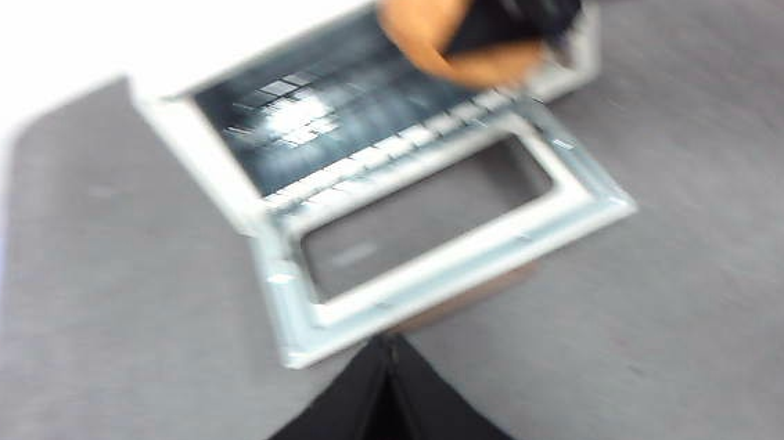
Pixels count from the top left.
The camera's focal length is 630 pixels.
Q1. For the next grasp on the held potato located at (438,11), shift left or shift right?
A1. right

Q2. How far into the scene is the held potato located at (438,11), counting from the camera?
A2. approx. 0.424 metres

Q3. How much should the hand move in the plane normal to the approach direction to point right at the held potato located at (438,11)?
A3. right: 0.033 metres / up: 0.059 metres

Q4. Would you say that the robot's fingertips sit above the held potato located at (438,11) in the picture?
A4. no

